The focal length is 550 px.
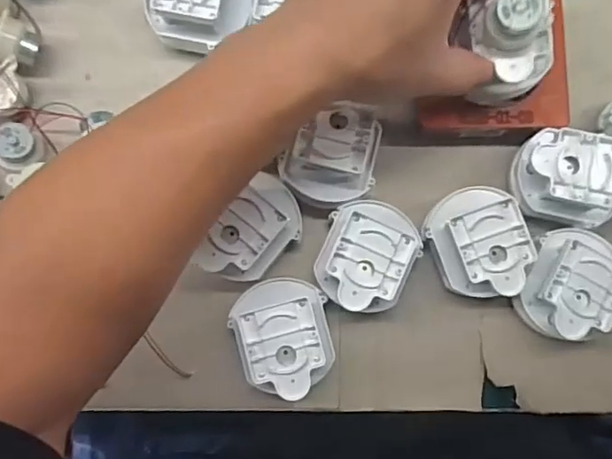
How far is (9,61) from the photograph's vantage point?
1.195 feet

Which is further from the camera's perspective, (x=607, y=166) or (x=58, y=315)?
(x=607, y=166)

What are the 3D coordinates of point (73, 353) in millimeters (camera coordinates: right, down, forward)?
(-103, 55, 246)

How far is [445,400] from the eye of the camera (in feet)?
1.19

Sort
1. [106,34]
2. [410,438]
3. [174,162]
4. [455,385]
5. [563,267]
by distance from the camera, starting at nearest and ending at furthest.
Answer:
[174,162] → [563,267] → [455,385] → [106,34] → [410,438]

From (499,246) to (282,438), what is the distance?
27.9 centimetres

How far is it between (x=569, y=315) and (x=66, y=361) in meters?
0.28

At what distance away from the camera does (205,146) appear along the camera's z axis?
232 mm

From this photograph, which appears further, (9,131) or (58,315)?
(9,131)

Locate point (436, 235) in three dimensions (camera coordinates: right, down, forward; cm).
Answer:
(8.5, 0.4, 35.3)

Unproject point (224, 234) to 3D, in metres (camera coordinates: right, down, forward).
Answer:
(-0.049, 0.003, 0.332)

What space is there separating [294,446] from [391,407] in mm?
168

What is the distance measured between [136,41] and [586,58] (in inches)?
13.09

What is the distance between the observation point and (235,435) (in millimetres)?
488

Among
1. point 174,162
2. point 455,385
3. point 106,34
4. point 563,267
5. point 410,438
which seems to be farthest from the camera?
point 410,438

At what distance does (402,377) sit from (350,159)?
14.9 cm

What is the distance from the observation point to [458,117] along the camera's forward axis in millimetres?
364

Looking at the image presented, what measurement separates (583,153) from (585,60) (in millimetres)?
110

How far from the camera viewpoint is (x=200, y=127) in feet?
0.75

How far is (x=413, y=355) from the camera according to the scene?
36.6 centimetres

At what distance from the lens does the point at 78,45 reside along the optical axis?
0.40 meters

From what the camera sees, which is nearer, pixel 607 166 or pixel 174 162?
pixel 174 162

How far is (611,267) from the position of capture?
1.072 feet
